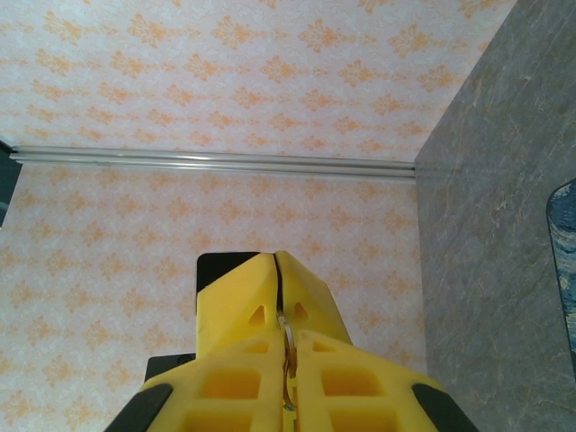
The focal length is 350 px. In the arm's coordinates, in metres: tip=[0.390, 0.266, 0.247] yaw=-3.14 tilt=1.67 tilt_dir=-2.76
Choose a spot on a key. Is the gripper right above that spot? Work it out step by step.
Key: pixel (288, 337)
Going straight down, the gripper lands: right of the picture
Error right in the picture ≈ -0.002 m
Error up in the picture ≈ -0.009 m
Picture right, in the arm's axes = (cos(yaw), sin(yaw)) = (cos(-3.14), sin(-3.14)) = (-1.000, -0.002)
Picture up, in the arm's axes = (-sin(yaw), cos(yaw)) = (0.002, -1.000)
Move = error right × picture right + error up × picture up = -0.002 × (-1.000, -0.002) + (-0.009) × (0.002, -1.000) = (0.002, 0.009) m
Target = tip + move = (0.390, 0.266) + (0.002, 0.009) = (0.392, 0.275) m
Length of the move = √(0.002² + 0.009²) = 0.009 m
Lined up (within 0.02 m)? 0.009 < 0.02, so yes
